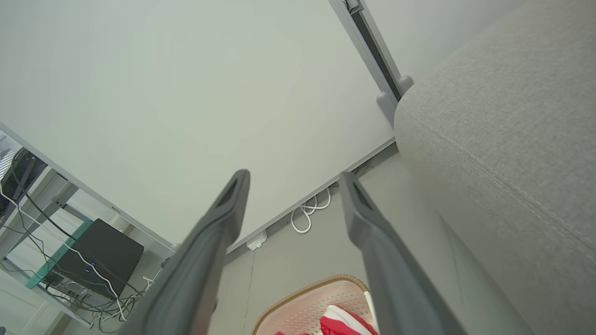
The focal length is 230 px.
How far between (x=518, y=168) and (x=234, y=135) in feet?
2.18

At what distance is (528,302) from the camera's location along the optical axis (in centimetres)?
21.3

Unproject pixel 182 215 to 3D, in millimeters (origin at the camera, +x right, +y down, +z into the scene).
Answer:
(-427, 186, 852)

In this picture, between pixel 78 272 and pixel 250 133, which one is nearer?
pixel 250 133

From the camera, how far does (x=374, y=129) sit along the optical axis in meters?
0.76

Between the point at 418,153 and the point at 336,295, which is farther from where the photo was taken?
the point at 336,295

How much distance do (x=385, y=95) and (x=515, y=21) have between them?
1.268 feet

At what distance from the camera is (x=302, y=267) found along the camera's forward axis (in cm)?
74.0

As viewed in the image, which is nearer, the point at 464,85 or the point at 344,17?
the point at 464,85

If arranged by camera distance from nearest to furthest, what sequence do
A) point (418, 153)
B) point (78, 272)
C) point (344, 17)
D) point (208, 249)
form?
point (208, 249)
point (418, 153)
point (344, 17)
point (78, 272)

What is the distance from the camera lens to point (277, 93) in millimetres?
673

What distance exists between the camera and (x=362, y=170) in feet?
2.90

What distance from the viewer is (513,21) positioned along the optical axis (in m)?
0.32

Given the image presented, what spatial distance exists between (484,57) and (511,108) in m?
0.13

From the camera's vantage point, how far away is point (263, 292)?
0.77 metres

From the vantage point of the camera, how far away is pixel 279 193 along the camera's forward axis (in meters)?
0.85

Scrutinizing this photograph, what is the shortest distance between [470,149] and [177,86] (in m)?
0.69

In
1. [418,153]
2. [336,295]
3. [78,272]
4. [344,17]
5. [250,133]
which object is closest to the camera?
[418,153]

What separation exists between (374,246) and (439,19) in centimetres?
79.1

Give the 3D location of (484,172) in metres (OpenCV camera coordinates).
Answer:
(0.196, 0.007, 0.229)

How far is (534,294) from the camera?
0.20m

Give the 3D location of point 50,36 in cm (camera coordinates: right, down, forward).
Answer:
(-63.5, -33.5, 54.5)

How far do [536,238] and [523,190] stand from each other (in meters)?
0.04
